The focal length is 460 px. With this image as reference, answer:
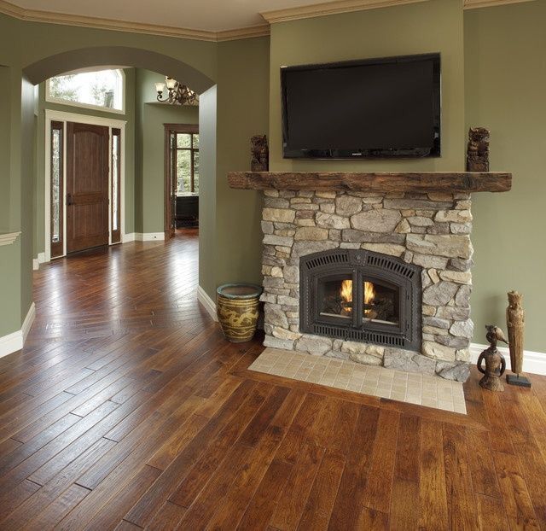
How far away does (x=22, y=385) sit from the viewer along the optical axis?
316 centimetres

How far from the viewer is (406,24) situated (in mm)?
3320

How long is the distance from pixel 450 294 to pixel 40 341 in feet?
11.0

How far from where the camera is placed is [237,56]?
4188 mm

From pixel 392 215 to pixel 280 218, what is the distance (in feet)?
2.96

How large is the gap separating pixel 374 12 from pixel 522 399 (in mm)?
2914

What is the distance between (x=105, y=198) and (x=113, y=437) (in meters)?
6.91

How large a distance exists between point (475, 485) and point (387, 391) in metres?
0.99

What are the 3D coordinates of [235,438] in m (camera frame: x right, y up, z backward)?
(-0.21, -0.96, -2.58)

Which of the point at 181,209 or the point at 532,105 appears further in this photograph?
the point at 181,209

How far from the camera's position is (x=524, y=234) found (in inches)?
135

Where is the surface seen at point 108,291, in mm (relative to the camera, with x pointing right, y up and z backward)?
(-2003, -317, -5637)

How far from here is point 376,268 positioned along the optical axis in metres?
3.53

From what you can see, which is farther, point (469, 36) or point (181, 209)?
point (181, 209)

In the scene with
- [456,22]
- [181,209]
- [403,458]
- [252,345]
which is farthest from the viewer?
[181,209]

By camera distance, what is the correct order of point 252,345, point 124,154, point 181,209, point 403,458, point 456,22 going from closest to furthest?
point 403,458 → point 456,22 → point 252,345 → point 124,154 → point 181,209

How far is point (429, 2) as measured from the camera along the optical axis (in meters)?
3.25

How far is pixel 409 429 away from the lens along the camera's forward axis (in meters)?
2.69

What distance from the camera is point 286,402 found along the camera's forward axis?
3.00 m

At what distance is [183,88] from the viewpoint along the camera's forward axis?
7234 mm

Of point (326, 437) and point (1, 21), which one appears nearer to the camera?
point (326, 437)

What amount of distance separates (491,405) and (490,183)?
56.8 inches

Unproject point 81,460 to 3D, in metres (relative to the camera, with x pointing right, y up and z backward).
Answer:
(-0.97, -0.99, -2.34)
